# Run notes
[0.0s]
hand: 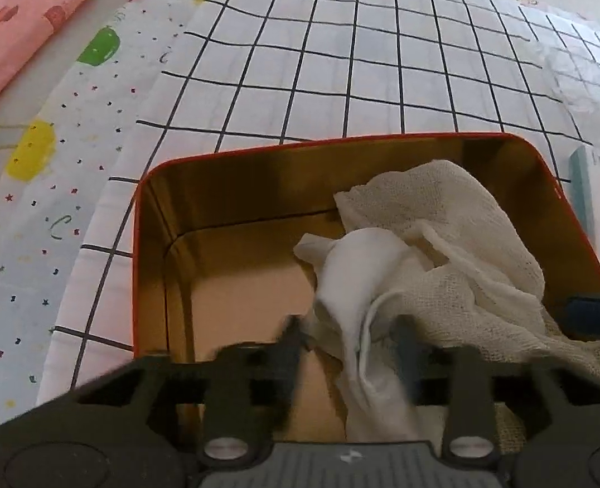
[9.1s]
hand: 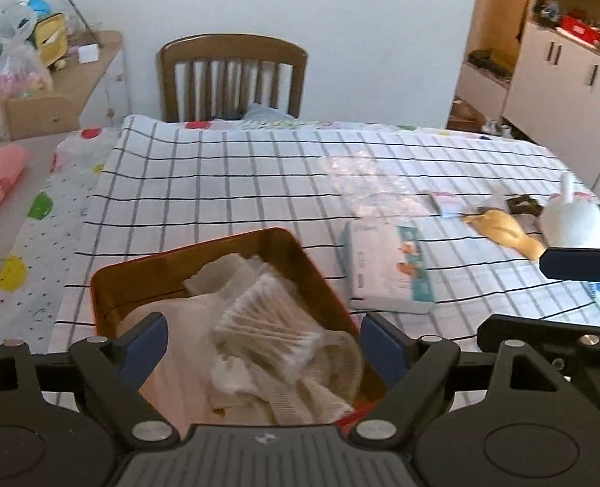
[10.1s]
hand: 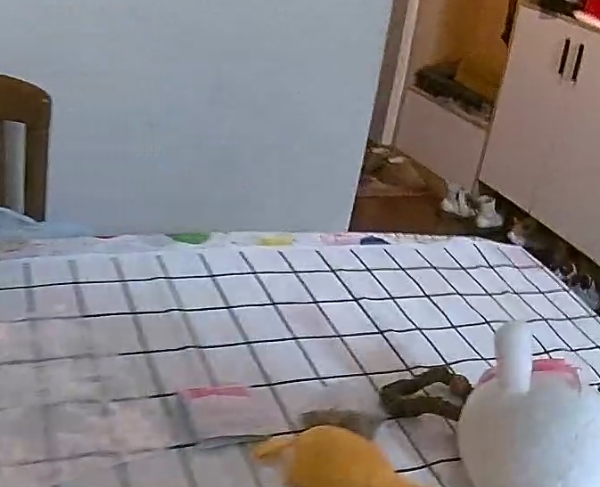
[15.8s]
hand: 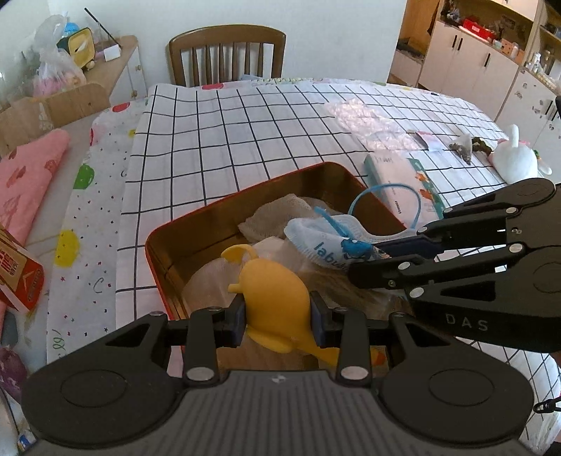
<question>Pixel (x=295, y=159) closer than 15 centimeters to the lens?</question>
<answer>No</answer>
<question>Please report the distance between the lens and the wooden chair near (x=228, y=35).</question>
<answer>78.1 centimeters</answer>
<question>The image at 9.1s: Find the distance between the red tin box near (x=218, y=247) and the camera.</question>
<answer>33.2 centimeters</answer>
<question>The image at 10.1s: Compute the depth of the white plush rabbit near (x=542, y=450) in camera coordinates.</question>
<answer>35.1 centimeters</answer>
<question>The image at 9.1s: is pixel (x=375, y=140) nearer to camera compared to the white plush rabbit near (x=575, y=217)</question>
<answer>No</answer>
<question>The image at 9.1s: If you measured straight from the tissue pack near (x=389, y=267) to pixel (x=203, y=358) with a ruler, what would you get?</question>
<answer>20.7 centimeters</answer>
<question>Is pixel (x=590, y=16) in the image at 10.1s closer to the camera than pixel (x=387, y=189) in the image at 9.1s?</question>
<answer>No</answer>
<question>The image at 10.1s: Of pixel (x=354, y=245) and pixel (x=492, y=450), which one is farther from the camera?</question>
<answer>Pixel (x=354, y=245)</answer>
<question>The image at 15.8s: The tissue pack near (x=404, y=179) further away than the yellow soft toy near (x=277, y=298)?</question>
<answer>Yes</answer>
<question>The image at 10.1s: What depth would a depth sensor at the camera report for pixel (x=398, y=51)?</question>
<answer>315.3 centimeters</answer>
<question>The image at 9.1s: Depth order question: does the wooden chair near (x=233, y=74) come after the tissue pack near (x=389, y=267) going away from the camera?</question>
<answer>Yes</answer>
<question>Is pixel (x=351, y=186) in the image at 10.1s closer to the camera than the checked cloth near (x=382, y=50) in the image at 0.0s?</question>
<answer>No</answer>
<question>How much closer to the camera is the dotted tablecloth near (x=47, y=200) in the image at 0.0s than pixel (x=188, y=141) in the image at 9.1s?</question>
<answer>33.6 centimeters</answer>
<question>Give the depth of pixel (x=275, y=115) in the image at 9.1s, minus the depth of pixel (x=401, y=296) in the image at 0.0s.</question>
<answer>96.7 centimeters</answer>
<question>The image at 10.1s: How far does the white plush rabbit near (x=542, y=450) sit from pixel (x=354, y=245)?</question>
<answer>34.9 centimeters</answer>
